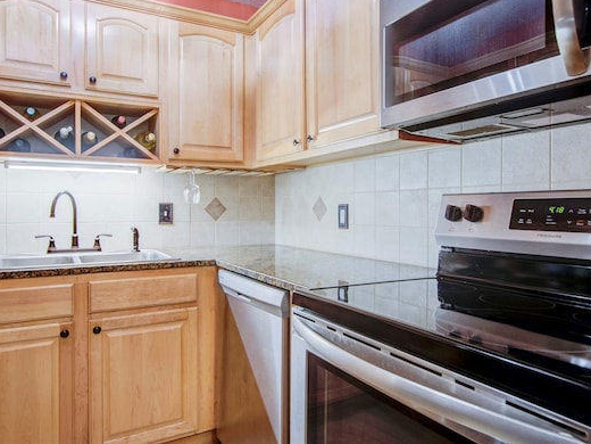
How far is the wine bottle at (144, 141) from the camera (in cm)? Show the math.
Edge pixels: (135, 139), (156, 139)
Real size ≈ 11.1 cm
Size in the image = 156 - 135 = 21 px
Focal length ≈ 420 px
Distance from the camera = focal length × real size / size in the image = 420 × 11.1 / 21 = 222.0 cm
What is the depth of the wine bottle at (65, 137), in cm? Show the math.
Edge pixels: (71, 126), (71, 151)
Real size ≈ 12.2 cm
Size in the image = 151 - 126 = 25 px
Distance from the camera = focal length × real size / size in the image = 420 × 12.2 / 25 = 205.0 cm
